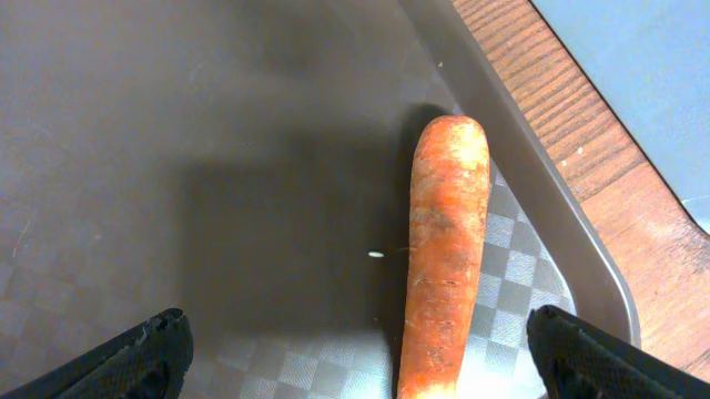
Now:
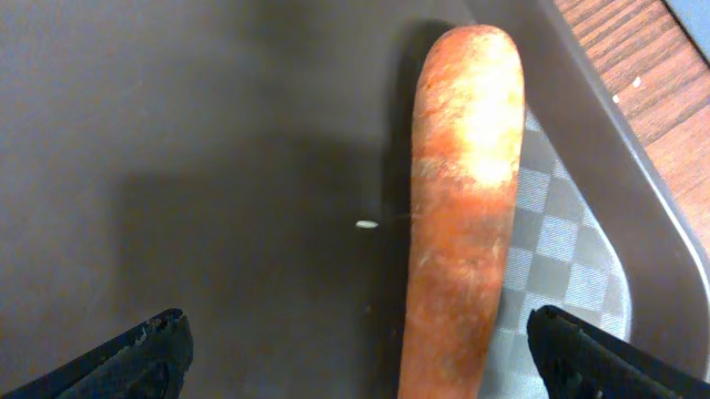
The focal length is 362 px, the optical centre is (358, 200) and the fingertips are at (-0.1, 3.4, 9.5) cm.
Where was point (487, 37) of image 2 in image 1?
[462, 125]
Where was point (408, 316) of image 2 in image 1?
[406, 322]
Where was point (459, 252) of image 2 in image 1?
[442, 275]
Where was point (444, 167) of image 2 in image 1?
[431, 215]
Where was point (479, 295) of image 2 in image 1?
[457, 306]
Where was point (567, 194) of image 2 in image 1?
[527, 234]
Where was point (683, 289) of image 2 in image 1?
[611, 310]
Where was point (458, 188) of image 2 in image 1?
[441, 230]
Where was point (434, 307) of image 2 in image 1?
[424, 314]
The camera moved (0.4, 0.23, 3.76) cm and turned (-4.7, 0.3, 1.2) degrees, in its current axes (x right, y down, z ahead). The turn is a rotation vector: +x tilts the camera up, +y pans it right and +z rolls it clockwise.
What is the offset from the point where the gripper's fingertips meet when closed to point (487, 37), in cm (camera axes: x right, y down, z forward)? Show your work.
In image 1: (462, 125)
Lens distortion: small
Corrected for the turn = (462, 125) rotated by (4.7, -0.3, -1.2) degrees = (460, 91)
Shift in y = 91 - 37 = 54 px
Pixels from centre = 91 - 200 = -109 px
Depth = (focal length · move down - pixels from centre · move ahead) / shift = (362 · 0.23 - (-109) · 3.76) / 54 = (83.26 - (-409.84)) / 54 = 493.1 / 54 = 9.1 cm
Right of the camera = (x - centre x) · depth / focal length = (487 - 358) · 9.1 / 362 = 3.2 cm
Down from the camera = (y - centre y) · depth / focal length = (37 - 200) · 9.1 / 362 = -4.1 cm
From the fingertips = (right, down, depth) - fingertips = (3.2, -4.1, 9.1) - (-0.1, 3.4, 9.5) = (3.3, -7.5, -0.4) cm
Between the fingers? no
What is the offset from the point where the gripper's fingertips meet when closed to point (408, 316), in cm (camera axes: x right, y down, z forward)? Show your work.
In image 1: (406, 322)
Lens distortion: small
Corrected for the turn = (406, 322) rotated by (4.7, -0.3, -1.2) degrees = (405, 289)
Shift in y = 289 - 316 = -27 px
Pixels from centre = 289 - 200 = 89 px
Depth = (focal length · move down - pixels from centre · move ahead) / shift = (362 · 0.23 - 89 · 3.76) / (-27) = (83.26 - 334.64) / (-27) = -251.38 / (-27) = 9.3 cm
Right of the camera = (x - centre x) · depth / focal length = (408 - 358) · 9.3 / 362 = 1.3 cm
Down from the camera = (y - centre y) · depth / focal length = (316 - 200) · 9.3 / 362 = 3.0 cm
From the fingertips = (right, down, depth) - fingertips = (1.3, 3.0, 9.3) - (-0.1, 3.4, 9.5) = (1.4, -0.4, -0.2) cm
Between the fingers? yes
